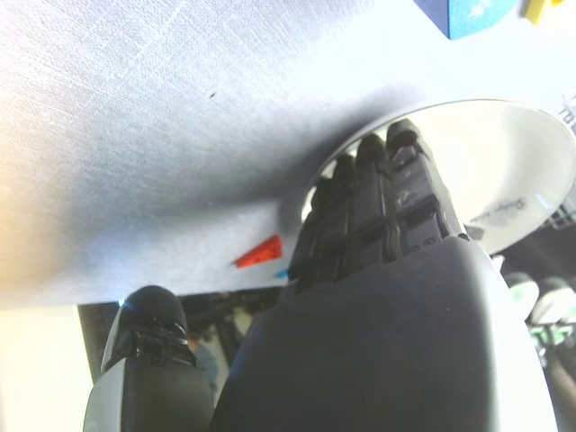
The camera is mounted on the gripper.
Q1. Along the viewing direction, how far away is the point at (125,238) (centimeters)? Number only.
A1. 16.7

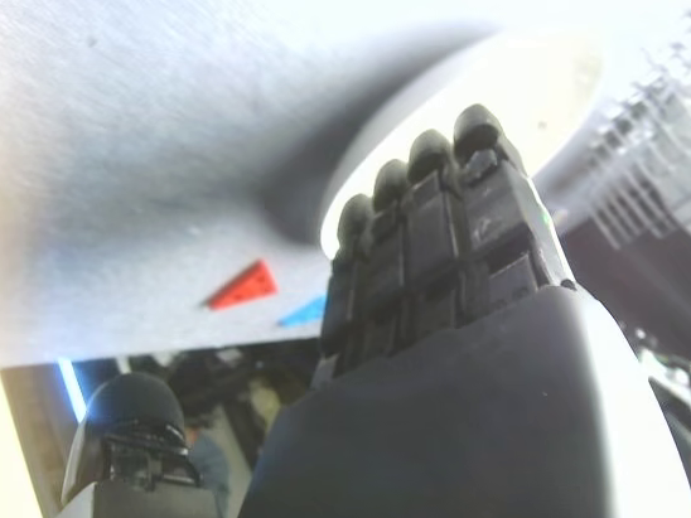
Q2. Along the viewing direction, how far away is the point at (230,299) (centimeters)? Number only.
A2. 29.5

